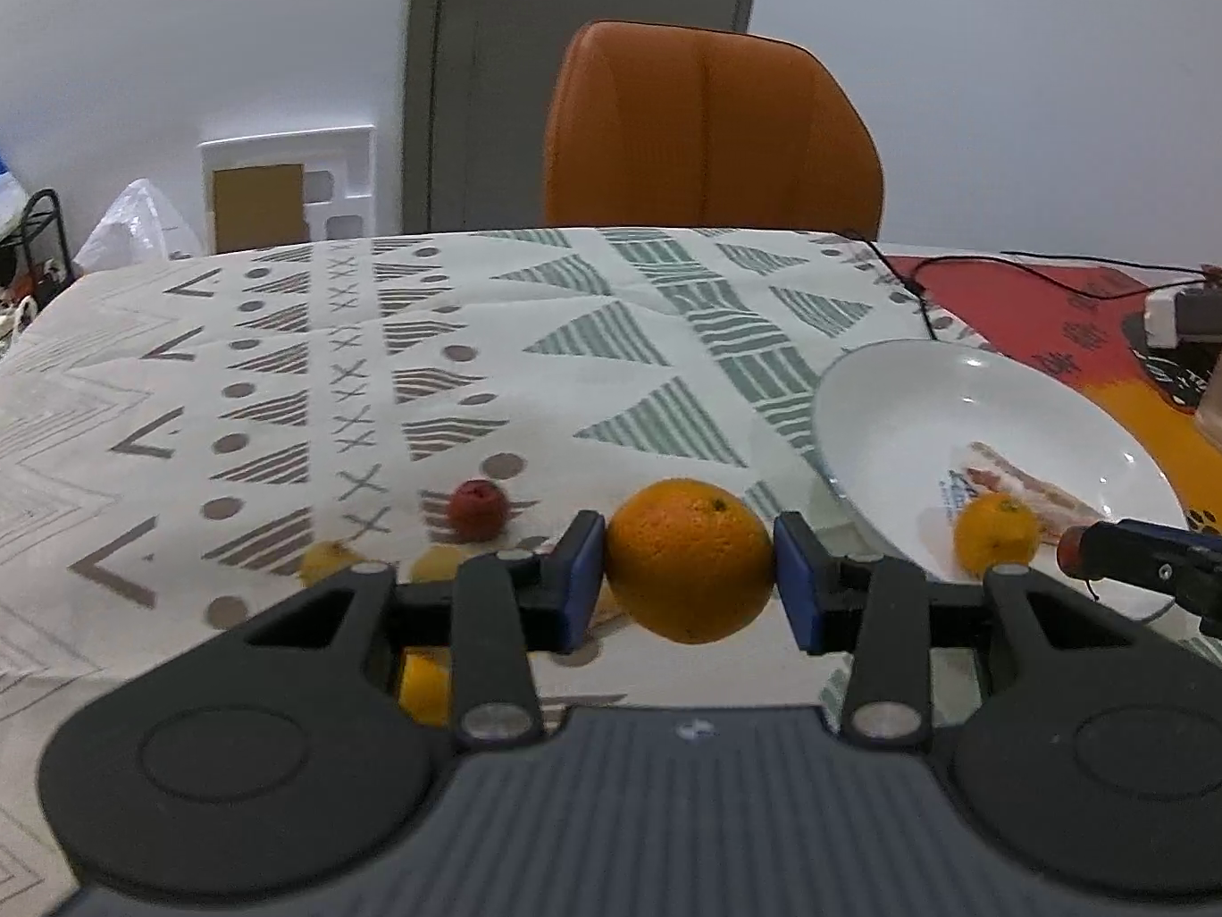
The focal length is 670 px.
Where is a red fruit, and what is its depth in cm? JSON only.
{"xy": [478, 508], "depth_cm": 24.0}
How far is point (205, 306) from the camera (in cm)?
34.2
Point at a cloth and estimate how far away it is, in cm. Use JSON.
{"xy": [200, 419], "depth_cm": 25.9}
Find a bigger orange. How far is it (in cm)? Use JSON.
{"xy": [687, 552], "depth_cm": 13.0}
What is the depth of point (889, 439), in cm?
32.9
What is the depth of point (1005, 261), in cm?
66.9
